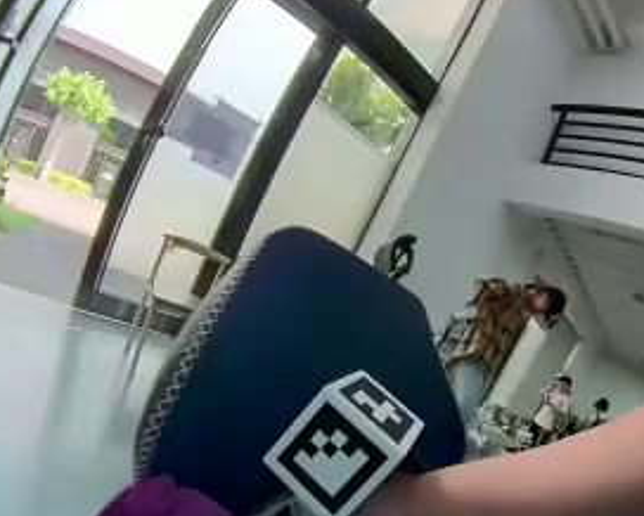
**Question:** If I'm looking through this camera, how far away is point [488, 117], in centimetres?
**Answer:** Somewhere near 303 cm.

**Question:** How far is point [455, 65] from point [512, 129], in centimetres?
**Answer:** Approximately 79 cm.

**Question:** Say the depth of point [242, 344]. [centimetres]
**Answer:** About 27 cm.

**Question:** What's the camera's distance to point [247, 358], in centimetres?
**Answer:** Approximately 27 cm.

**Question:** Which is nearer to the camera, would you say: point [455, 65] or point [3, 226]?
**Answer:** Going with point [3, 226].

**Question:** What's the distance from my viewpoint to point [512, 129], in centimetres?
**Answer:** Depth: 320 cm.

